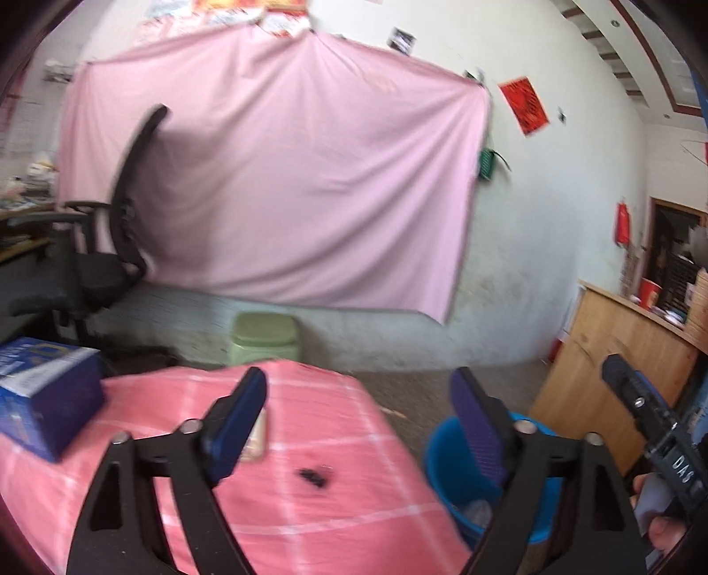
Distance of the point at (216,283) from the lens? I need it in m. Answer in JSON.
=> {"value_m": 0.95}
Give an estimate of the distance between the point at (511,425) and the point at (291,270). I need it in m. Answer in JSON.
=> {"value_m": 0.99}
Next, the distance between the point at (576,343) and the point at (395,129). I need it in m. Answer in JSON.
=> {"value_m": 0.97}
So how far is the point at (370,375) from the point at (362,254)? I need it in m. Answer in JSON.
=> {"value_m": 0.60}
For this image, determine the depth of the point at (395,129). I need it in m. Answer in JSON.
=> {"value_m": 0.92}
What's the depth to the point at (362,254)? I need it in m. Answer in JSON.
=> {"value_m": 1.04}
